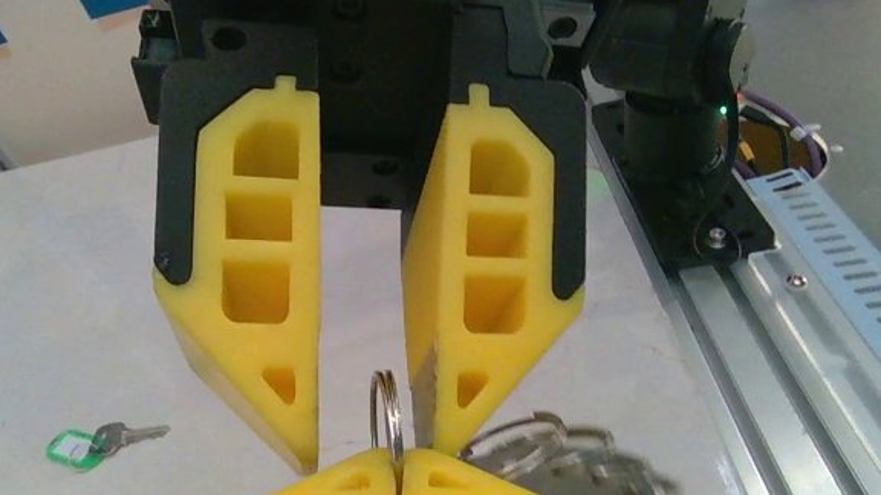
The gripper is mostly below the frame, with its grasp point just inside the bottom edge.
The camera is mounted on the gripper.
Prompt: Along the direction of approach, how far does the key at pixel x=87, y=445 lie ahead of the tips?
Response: 229 mm

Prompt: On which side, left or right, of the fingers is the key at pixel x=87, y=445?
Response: Left

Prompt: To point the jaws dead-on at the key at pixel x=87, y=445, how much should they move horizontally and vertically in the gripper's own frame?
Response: Left by 203 mm, down by 207 mm

